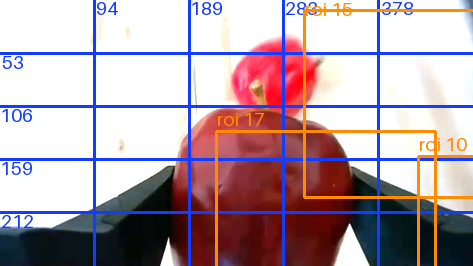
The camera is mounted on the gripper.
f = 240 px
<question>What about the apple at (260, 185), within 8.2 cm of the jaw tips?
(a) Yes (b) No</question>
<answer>(a)</answer>
